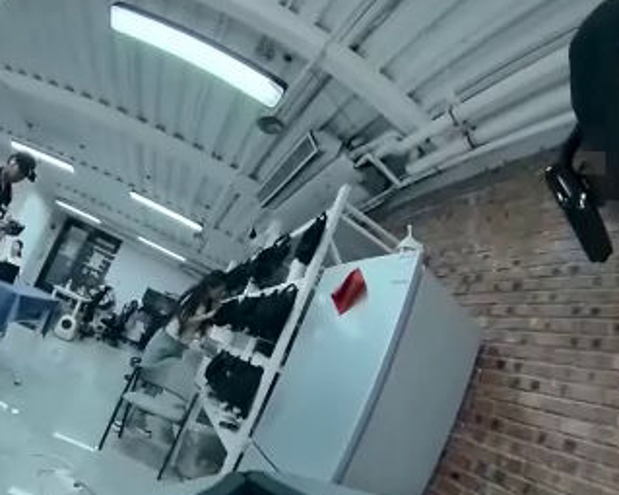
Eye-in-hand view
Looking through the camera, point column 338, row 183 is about 2538 millimetres away.
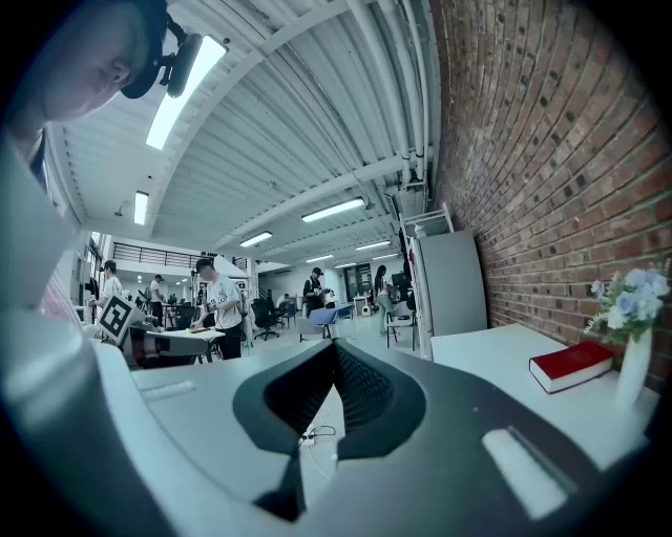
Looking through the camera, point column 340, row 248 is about 5122 millimetres away.
